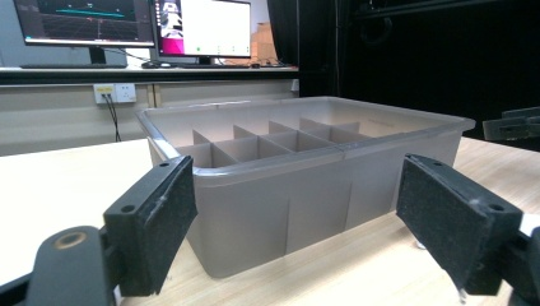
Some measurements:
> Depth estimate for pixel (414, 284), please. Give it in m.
0.179 m
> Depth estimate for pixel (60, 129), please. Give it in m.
1.139 m
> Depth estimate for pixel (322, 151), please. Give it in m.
0.182 m
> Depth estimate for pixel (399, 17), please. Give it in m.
1.159 m
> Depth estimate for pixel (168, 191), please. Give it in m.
0.078 m
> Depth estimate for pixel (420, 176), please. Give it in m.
0.087 m
